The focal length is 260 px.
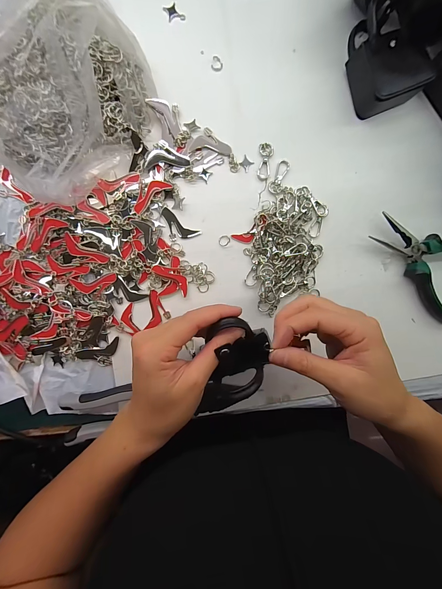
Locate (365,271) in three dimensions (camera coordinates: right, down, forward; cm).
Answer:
(17.8, -2.8, 32.5)

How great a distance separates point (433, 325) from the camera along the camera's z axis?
0.33 meters

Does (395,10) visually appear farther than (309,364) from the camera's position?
Yes

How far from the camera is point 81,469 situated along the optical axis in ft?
0.79

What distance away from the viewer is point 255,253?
0.30 metres

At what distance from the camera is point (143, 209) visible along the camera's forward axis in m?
0.28

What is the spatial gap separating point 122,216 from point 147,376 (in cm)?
17.2

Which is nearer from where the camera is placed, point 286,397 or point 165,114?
point 165,114

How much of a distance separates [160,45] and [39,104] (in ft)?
0.46

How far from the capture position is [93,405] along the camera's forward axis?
0.28m

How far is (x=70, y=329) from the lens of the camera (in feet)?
0.92

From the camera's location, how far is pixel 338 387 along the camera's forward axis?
7.71 inches

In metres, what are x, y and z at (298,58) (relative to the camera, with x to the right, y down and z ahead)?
(0.087, -0.266, 0.298)

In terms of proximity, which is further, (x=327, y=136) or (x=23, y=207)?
(x=327, y=136)

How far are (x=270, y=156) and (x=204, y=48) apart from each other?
0.437 feet

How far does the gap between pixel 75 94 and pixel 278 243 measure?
9.72 inches

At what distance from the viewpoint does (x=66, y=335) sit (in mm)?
281

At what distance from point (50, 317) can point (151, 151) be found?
20.3 cm

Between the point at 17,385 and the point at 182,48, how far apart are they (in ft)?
1.29

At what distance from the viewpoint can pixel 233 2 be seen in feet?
0.94

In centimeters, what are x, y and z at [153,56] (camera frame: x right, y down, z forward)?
(-7.1, -25.0, 27.7)
